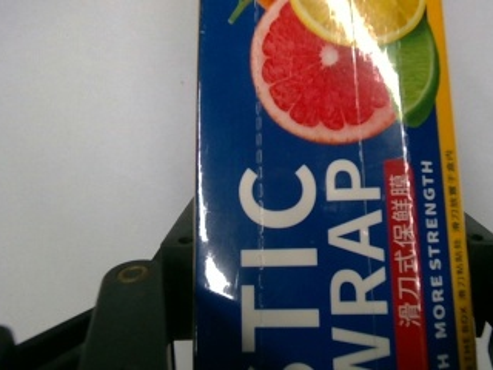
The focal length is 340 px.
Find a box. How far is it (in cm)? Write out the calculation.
Position in the image: (333, 285)
Endpoints: (197, 185), (458, 185)
Apparent size = 458 - 197 = 261 px
Actual size ≈ 4.3 cm
Distance = focal length * actual size / apparent size = 340 * 4.3 / 261 = 5.6 cm
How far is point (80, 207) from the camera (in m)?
0.120
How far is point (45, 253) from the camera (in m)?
0.118
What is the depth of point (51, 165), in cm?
12.2
